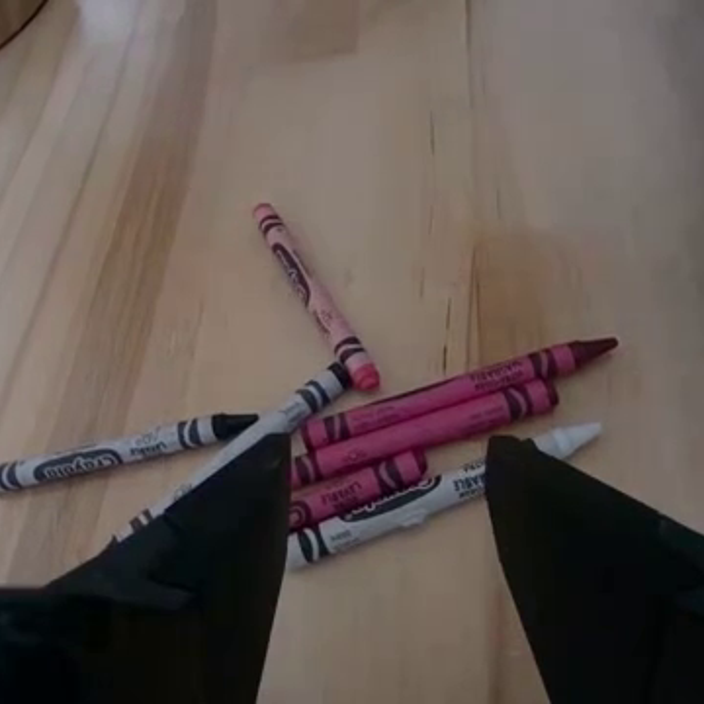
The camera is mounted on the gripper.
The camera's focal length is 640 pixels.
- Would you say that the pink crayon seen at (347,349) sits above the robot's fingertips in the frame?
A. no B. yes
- B
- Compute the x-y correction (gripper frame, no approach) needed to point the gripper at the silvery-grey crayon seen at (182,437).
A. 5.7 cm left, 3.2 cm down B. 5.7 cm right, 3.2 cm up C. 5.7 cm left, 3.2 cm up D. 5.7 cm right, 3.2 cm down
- A
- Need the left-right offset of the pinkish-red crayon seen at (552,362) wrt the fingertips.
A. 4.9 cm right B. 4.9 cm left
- A
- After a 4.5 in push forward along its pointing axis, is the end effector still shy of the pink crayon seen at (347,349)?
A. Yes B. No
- B
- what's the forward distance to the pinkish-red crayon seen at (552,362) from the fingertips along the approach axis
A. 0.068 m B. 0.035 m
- A
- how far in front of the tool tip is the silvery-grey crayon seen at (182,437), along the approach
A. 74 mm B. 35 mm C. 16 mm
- A
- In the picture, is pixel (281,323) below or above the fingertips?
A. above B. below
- A
